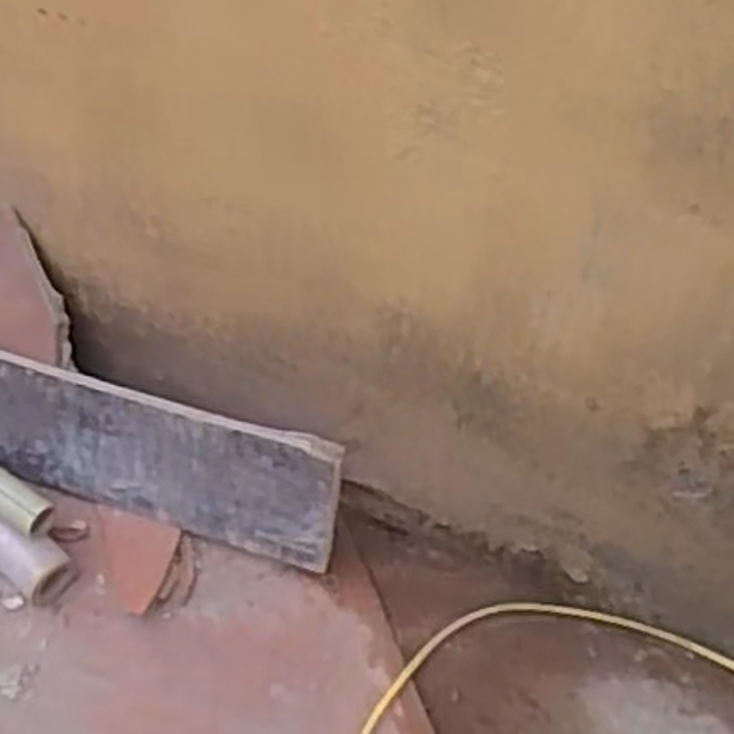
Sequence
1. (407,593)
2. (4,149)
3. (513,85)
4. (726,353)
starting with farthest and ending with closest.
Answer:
(407,593), (4,149), (726,353), (513,85)

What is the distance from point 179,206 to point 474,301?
395mm

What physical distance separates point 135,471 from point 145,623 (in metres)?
0.213

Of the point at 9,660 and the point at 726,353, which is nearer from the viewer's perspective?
the point at 726,353

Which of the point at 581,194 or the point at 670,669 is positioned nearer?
the point at 581,194

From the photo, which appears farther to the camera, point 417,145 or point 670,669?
point 670,669

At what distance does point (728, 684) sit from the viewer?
58.72 inches

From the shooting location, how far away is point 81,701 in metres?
1.470

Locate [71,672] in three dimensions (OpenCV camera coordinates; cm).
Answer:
(-39.3, 40.4, 149.3)

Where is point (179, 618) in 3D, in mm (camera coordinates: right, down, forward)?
(-260, 348, 1544)

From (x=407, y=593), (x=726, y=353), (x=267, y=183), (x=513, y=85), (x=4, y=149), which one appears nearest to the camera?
(x=513, y=85)

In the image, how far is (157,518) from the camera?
161.5 centimetres

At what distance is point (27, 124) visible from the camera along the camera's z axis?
135.2cm

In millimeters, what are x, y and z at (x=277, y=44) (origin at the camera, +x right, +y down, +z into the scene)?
(-94, -337, 1083)

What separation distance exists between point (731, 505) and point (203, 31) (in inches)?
32.58

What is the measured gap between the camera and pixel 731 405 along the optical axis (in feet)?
3.794

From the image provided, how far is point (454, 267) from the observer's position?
3.864ft

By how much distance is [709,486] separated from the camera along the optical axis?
1.267m

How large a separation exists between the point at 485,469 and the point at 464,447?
4.4 centimetres

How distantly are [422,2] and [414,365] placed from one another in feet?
1.648

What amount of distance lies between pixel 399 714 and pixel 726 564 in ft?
1.543

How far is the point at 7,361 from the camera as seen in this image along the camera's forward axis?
1593 millimetres

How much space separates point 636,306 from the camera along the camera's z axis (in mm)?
1102
